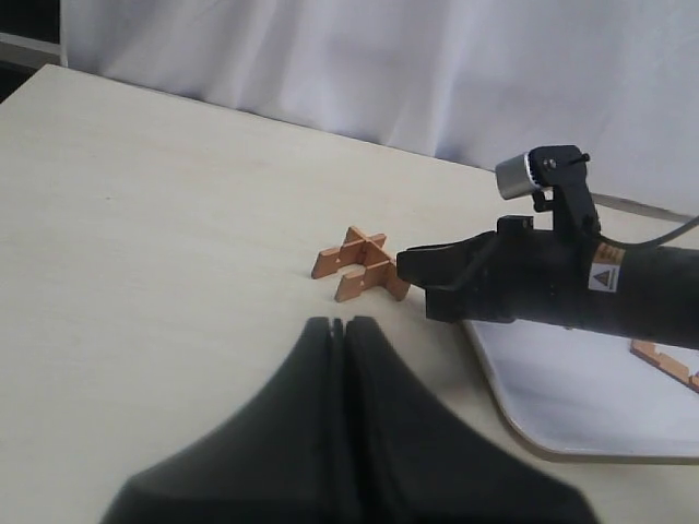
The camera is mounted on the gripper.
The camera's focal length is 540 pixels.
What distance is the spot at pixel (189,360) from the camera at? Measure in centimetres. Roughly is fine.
37 centimeters.
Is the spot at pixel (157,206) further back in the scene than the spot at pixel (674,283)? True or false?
True.
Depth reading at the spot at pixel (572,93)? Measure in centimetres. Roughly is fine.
68 centimeters.
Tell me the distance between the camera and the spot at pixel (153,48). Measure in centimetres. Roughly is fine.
64 centimeters.
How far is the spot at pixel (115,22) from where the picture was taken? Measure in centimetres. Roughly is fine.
62 centimeters.
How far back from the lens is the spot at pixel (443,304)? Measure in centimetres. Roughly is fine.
35 centimeters.
